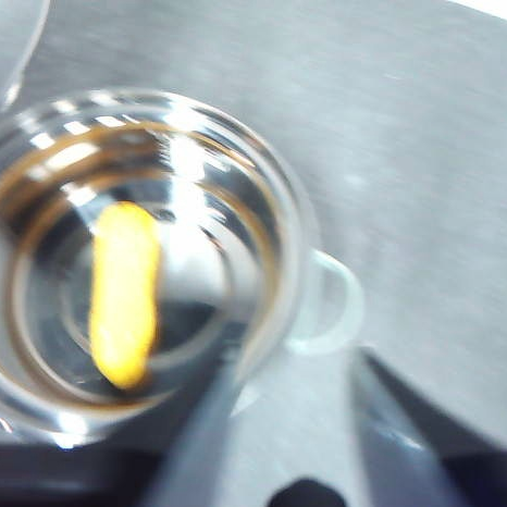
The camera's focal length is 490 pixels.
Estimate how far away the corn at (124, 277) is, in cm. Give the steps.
True size ≈ 13.8 cm
Edge pixels: (119, 388), (129, 203)
Apparent size = √((129 − 119)² + (388 − 203)²) = 185 px
Distance from the camera = focal length × true size ÷ apparent size = 490 × 13.8 ÷ 185 = 36.6 cm
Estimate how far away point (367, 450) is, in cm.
8.0
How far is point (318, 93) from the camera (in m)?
0.544
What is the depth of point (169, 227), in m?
0.434
